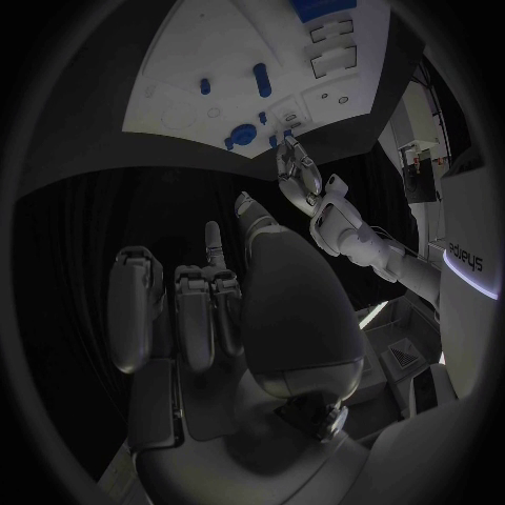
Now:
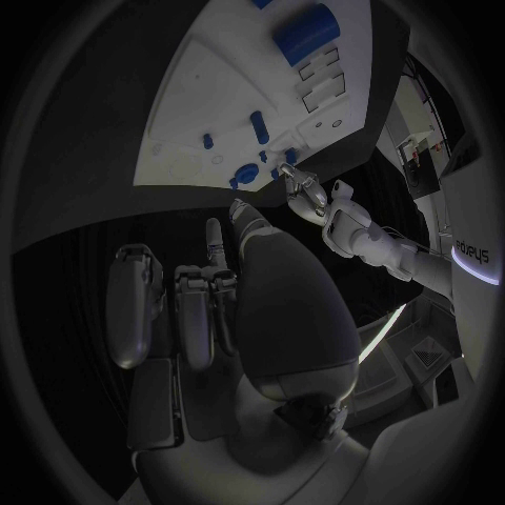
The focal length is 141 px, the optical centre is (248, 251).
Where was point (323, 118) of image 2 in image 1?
[330, 90]
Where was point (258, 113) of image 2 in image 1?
[262, 65]
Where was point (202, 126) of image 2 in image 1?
[201, 69]
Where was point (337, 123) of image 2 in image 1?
[343, 100]
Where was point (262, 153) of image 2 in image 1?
[262, 114]
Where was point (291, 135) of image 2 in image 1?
[295, 100]
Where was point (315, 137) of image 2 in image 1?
[319, 109]
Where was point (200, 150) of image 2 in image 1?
[196, 98]
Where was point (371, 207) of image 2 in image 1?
[366, 202]
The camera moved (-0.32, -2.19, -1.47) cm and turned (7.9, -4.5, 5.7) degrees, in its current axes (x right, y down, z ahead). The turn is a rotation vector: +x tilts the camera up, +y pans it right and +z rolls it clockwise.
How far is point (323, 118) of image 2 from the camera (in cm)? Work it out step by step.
Same point in image 1: (330, 90)
Lens distortion: too large to triangulate
Depth ≈ 20.2 cm
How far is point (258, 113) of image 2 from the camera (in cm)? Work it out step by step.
Same point in image 1: (262, 65)
Lens distortion: too large to triangulate
Depth ≈ 16.0 cm
